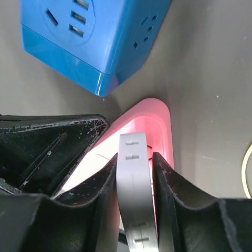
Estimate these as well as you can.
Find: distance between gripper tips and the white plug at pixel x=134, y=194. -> 50 mm
